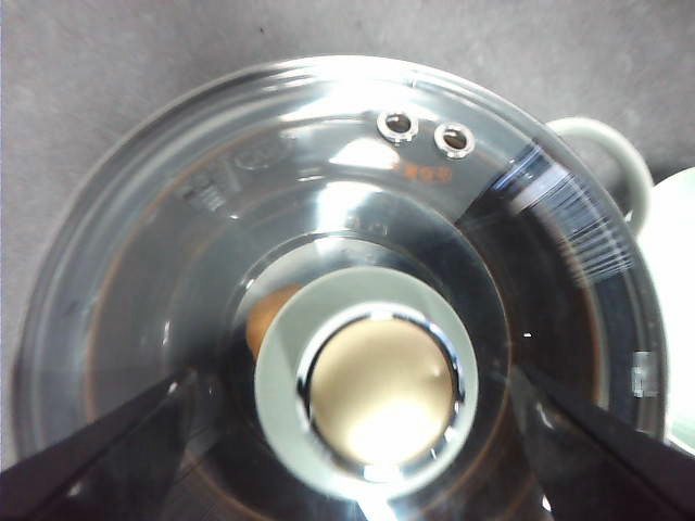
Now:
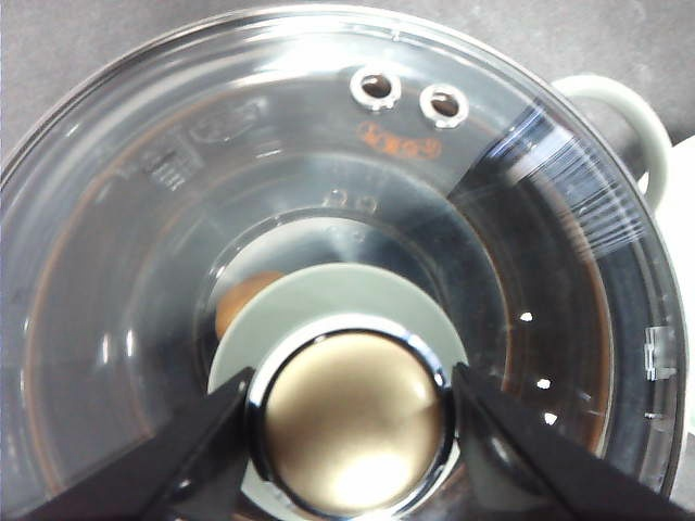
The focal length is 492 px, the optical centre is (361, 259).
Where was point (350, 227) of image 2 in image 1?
[365, 248]
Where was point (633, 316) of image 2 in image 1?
[622, 339]
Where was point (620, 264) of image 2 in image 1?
[611, 291]
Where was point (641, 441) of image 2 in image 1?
hidden
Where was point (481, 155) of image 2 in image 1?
[487, 187]
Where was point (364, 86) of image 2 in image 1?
[388, 123]
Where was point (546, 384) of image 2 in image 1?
hidden
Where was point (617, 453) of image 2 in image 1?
hidden
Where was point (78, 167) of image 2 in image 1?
[139, 192]
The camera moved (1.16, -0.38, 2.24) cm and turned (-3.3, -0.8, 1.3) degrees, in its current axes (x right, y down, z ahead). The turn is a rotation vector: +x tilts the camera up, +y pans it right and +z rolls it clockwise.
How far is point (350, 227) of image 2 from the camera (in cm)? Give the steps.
Same point in image 1: (365, 248)
Lens distortion: small
With the camera's turn undone = (365, 248) rotated by (3.3, 0.8, -1.3) degrees = (371, 219)
Parallax in x = 371 − 350 = 21 px
Pixels from centre = 371 − 361 = 10 px
Depth = (focal length × move right − pixels from centre × move ahead) ÷ parallax = (492 × 1.16 − 10 × 2.24) ÷ 21 = (570.72 − 22.4) ÷ 21 = 548.32 ÷ 21 = 26.1 cm
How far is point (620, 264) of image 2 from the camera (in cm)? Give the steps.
Same point in image 1: (611, 291)
Lens distortion: small
With the camera's turn undone = (611, 291) rotated by (3.3, 0.8, -1.3) degrees = (620, 257)
Parallax in y = 257 − 264 = -7 px, too small to triangulate
Depth ≈ 18.3 cm
